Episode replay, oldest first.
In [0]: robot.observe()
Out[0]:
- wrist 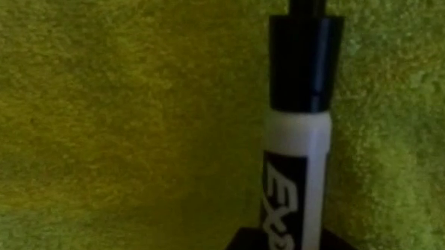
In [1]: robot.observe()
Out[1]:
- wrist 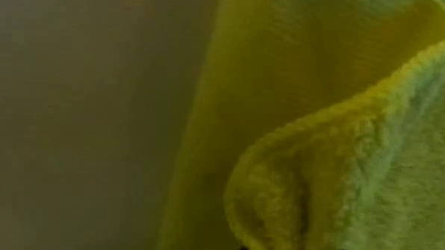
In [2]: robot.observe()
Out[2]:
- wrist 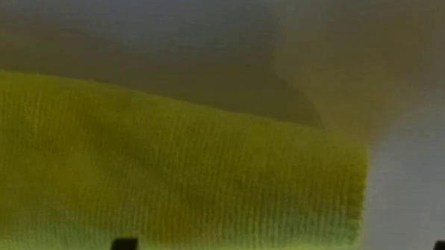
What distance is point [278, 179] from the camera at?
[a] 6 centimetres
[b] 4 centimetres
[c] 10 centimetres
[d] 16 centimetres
d
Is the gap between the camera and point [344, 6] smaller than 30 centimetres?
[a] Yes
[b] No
a
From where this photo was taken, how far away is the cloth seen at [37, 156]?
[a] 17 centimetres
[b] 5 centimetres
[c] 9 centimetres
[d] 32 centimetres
a
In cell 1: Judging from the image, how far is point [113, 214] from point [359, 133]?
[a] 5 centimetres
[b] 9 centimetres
b
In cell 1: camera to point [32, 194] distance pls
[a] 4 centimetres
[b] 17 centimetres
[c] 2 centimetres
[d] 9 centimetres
b
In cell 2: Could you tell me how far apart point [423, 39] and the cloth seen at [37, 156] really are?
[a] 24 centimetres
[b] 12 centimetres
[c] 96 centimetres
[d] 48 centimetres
b
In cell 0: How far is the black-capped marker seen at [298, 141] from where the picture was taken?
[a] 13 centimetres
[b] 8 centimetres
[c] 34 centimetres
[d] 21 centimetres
a
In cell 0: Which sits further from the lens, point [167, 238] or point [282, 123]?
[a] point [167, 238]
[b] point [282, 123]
a
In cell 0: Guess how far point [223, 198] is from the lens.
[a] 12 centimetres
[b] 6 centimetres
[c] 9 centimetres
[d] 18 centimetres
d
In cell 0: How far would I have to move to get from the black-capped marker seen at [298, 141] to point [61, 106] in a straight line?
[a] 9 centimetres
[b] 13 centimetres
a
